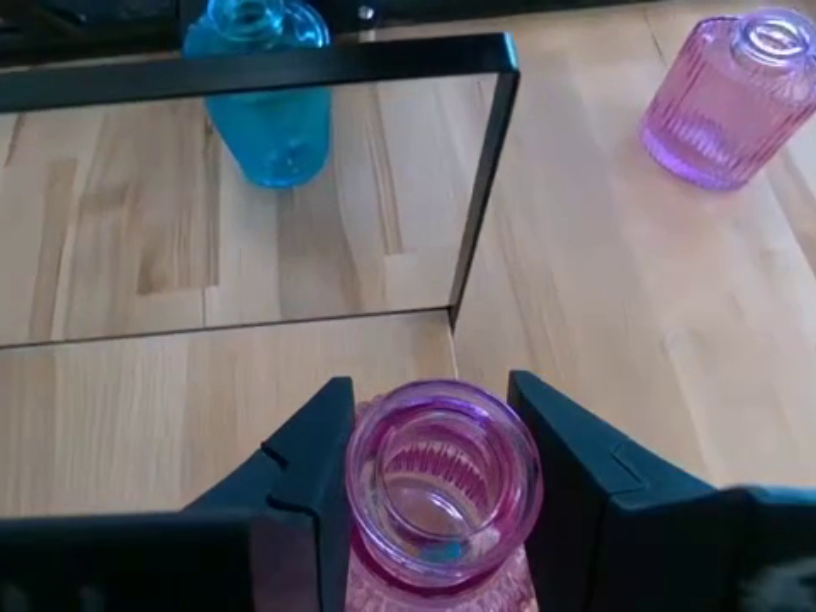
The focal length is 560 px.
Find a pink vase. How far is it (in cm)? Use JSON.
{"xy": [747, 85], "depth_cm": 26.4}
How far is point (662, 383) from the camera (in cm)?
26.6
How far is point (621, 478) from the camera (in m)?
0.066
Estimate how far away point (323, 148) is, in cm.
31.1
